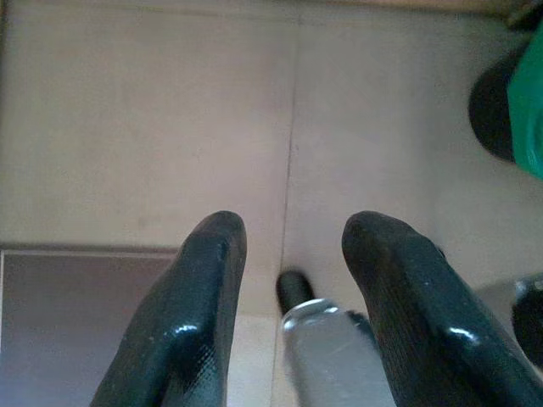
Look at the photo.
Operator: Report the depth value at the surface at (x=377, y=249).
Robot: 7.8 centimetres.
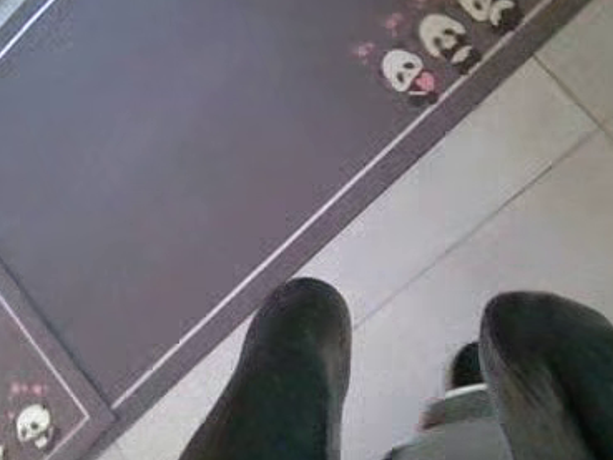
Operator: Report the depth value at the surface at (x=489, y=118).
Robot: 64.9 centimetres.
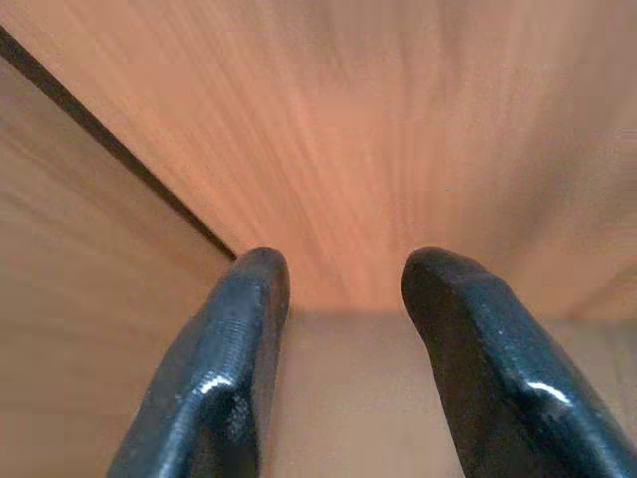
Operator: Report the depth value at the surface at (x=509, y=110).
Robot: 23.7 centimetres.
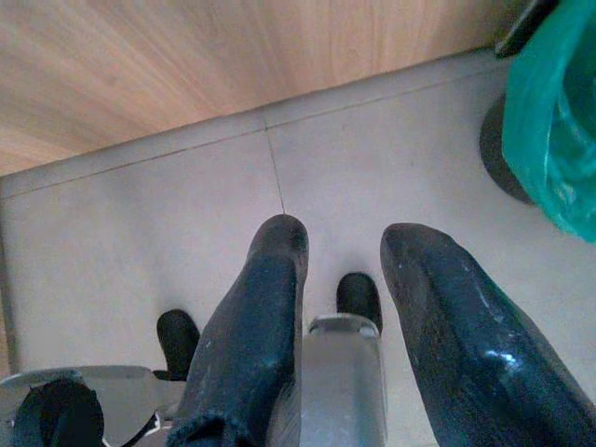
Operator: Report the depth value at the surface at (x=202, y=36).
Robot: 44.2 centimetres.
